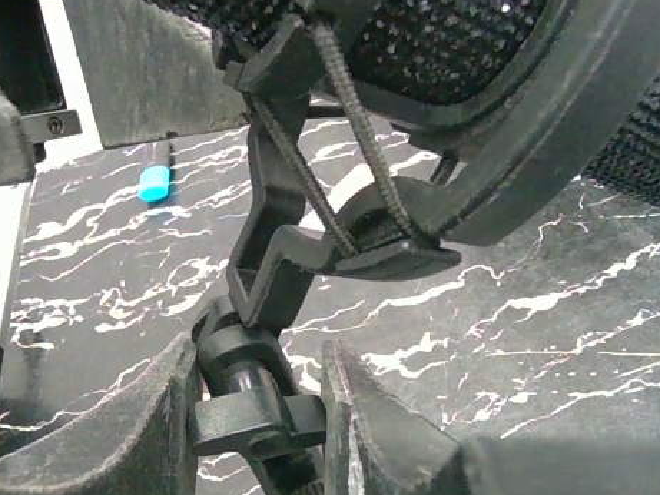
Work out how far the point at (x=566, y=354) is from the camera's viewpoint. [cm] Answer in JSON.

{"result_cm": 34.1}

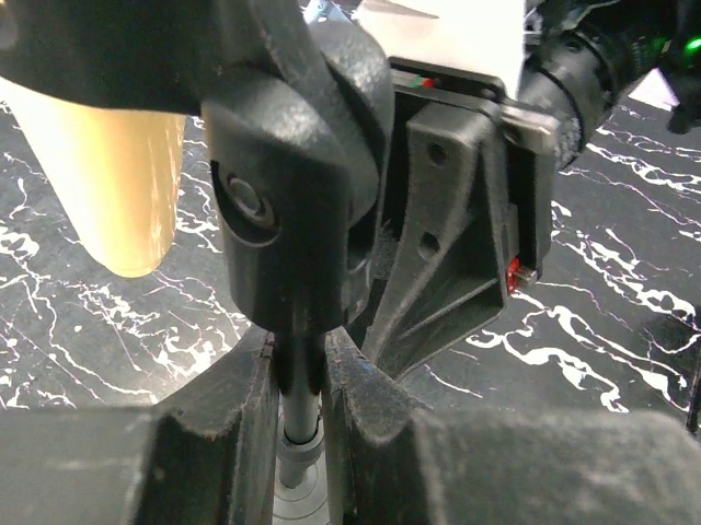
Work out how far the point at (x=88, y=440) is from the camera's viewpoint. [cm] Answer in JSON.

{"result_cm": 3.0}

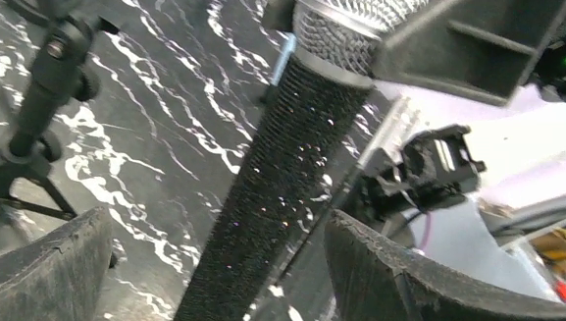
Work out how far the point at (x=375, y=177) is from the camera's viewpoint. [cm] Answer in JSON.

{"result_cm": 58.7}

